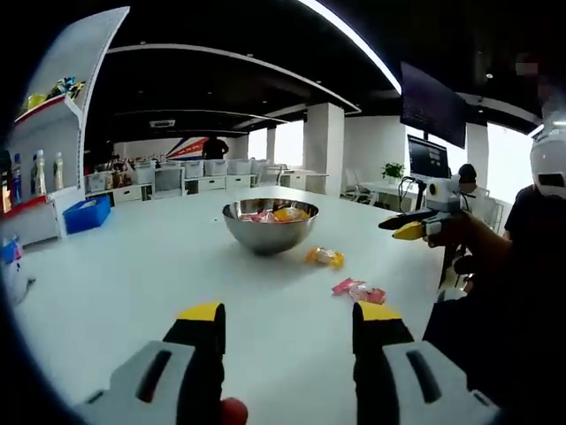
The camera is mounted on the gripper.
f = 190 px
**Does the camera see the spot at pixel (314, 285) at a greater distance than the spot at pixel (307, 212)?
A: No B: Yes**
A

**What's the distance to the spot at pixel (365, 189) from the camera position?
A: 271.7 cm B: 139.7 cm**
A

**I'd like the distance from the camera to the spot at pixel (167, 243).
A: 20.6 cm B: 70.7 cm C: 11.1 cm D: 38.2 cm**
D

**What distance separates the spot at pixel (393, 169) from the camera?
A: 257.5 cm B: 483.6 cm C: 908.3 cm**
A

